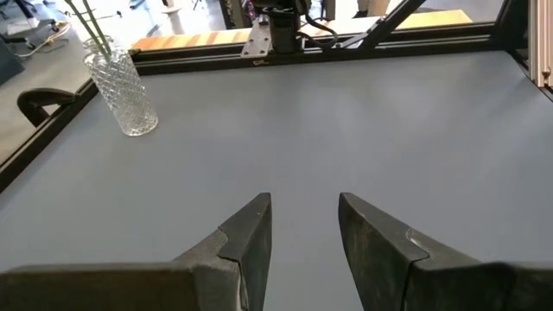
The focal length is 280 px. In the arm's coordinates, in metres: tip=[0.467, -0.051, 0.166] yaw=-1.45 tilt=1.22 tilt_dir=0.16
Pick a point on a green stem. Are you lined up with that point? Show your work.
Green stem: at (95, 39)
Spot straight below the gripper: below the picture
Gap right in the picture ~ -0.241 m
Gap up in the picture ~ 0.288 m
Picture right, in the arm's axes = (cos(yaw), sin(yaw)) = (cos(-1.45), sin(-1.45)) = (0.121, -0.993)
Picture up, in the arm's axes = (-sin(yaw), cos(yaw)) = (0.993, 0.121)
Move = gap right * picture right + gap up * picture up = -0.241 * (0.121, -0.993) + 0.288 * (0.993, 0.121) = (0.257, 0.274) m
Goal = tip + move = (0.467, -0.051) + (0.257, 0.274) = (0.724, 0.223) m
Length of the move = sqrt(0.257**2 + 0.274**2) = 0.376 m
Lined up (within 0.02 m)? 0.376 >= 0.02, so no
